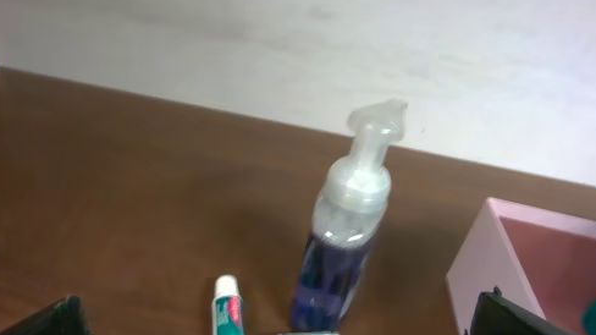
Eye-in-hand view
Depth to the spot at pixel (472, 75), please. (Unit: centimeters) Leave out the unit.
57.4
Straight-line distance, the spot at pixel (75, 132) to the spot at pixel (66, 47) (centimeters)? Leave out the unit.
19.8
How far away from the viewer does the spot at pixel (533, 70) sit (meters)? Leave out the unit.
0.562
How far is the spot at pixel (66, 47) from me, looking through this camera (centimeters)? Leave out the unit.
61.2
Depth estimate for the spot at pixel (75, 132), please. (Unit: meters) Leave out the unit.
0.502
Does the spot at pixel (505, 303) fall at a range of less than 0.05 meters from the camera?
Nope.
